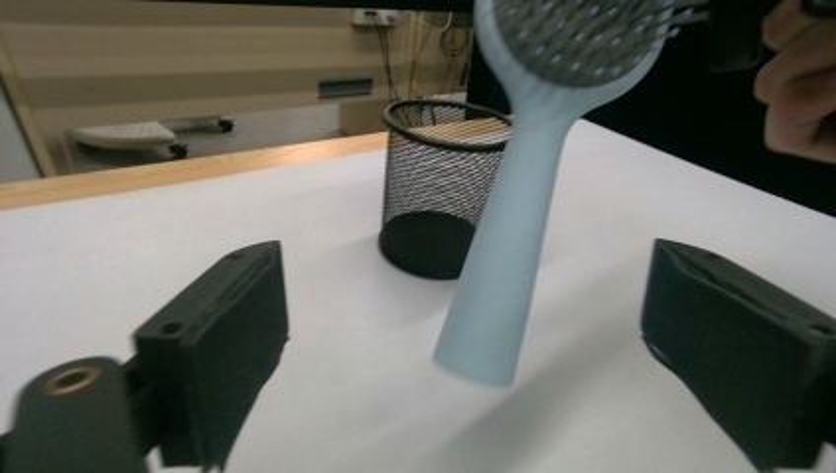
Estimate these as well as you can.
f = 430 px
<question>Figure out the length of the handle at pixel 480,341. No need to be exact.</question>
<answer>The length of the handle at pixel 480,341 is about 4 inches.</answer>
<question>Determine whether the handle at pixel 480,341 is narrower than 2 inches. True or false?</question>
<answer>True.</answer>
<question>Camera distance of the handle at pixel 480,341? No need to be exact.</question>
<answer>In this image, the depth of the handle at pixel 480,341 is roughly 6 inches.</answer>
